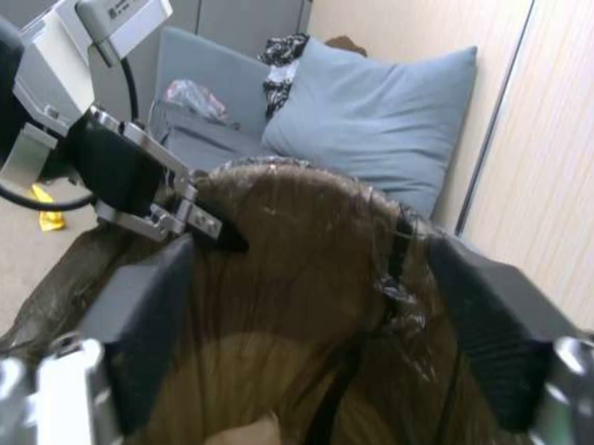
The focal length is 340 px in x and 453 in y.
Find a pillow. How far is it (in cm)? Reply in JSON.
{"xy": [377, 122], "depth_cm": 102.0}
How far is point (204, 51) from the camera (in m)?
1.591
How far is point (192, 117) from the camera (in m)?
1.270
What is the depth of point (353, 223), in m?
0.220
